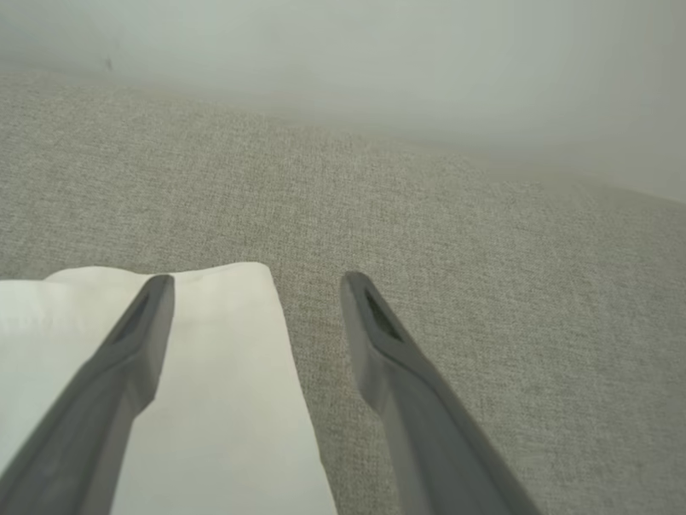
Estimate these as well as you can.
The estimated depth of the pale wall located at (323,13) from the camera is 0.293m.
In the real scene, the pale wall located at (323,13) and the spot at (284,309) are separated by 0.232m, point to point.
Measured from the camera, the spot at (284,309) is 0.158m away.
The range from the camera to the spot at (109,8) is 0.286m.
The spot at (147,454) has a depth from the camera of 0.118m.
The camera depth at the spot at (291,468) is 0.126m.
Comparing the spot at (441,130) and the spot at (291,34), the more distant object is the spot at (441,130).
By my estimate, the spot at (33,340) is 0.130m from the camera.
